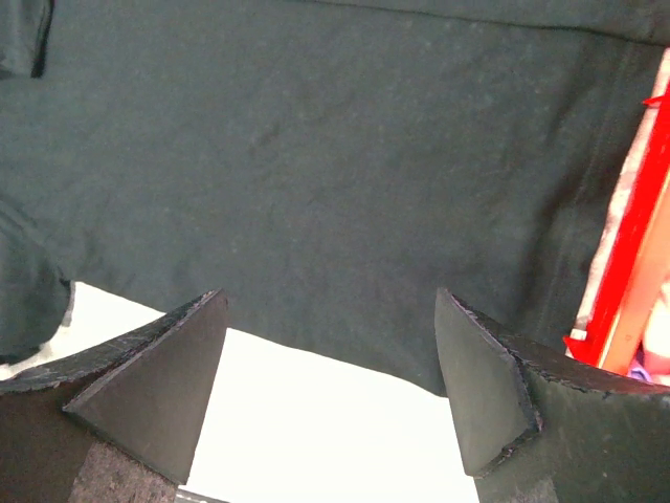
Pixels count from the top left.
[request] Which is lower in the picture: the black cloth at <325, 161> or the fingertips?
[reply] the fingertips
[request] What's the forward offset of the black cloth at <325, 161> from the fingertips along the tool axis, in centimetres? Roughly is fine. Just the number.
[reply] 15
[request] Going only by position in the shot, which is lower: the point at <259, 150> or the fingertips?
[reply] the fingertips
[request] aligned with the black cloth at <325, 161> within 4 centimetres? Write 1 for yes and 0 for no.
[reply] 0
